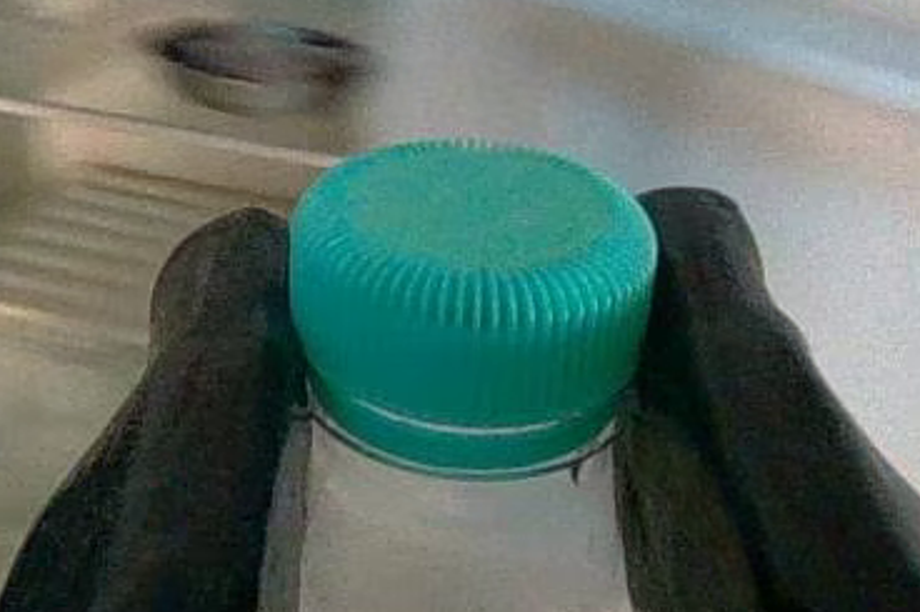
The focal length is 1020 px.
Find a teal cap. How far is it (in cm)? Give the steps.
Location: (468, 296)
Endpoints: (290, 290), (643, 329)
Size in pixels = √((643 − 290)² + (329 − 290)²) = 355 px
True size ≈ 2.7 cm
Distance = focal length × true size ÷ size in pixels = 1020 × 2.7 ÷ 355 = 7.8 cm
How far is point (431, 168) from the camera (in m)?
0.091
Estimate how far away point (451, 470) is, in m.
0.078
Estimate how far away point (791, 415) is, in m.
0.066
